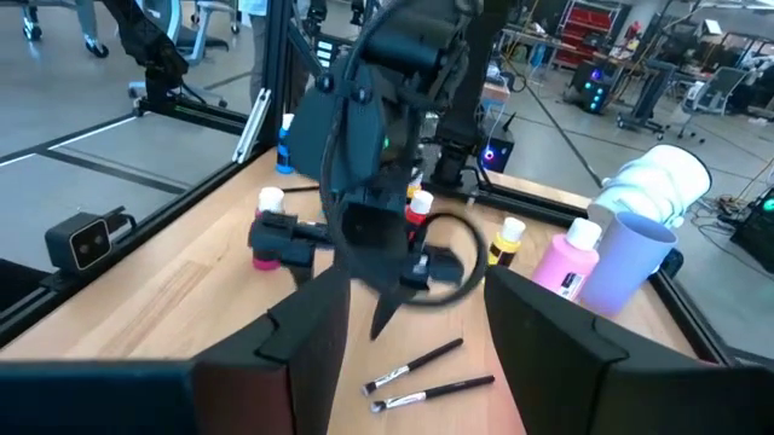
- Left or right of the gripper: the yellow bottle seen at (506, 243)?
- right
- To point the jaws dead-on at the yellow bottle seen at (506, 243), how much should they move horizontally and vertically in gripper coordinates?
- right: 14.5 cm / down: 15.7 cm
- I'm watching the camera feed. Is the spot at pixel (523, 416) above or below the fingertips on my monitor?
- below
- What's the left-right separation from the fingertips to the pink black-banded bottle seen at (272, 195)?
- left: 13.6 cm
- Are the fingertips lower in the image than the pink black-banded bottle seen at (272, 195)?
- yes
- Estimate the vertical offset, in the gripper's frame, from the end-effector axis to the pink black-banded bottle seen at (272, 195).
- down: 7.8 cm
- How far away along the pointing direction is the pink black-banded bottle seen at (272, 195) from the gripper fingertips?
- 32.1 cm
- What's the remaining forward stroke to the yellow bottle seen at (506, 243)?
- 36.5 cm
